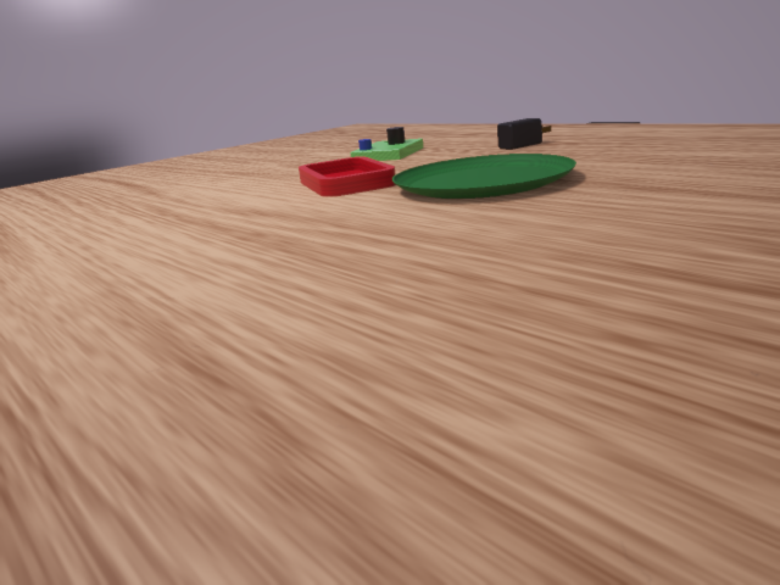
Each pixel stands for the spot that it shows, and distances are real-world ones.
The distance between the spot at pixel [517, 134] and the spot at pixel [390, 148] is 13.6cm.
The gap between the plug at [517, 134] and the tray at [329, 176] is 14.7cm.
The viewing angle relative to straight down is 71°.
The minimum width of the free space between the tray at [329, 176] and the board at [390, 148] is 6.2cm.
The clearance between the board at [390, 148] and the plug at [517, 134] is 9.8cm.
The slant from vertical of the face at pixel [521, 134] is 0°.
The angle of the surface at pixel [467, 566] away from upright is 90°.
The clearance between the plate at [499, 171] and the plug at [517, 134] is 9.8cm.
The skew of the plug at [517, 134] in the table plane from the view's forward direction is 60°.
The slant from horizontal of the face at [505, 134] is 90°.
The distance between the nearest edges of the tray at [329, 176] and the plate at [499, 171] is 0.7cm.
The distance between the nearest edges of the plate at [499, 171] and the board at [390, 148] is 12.2cm.
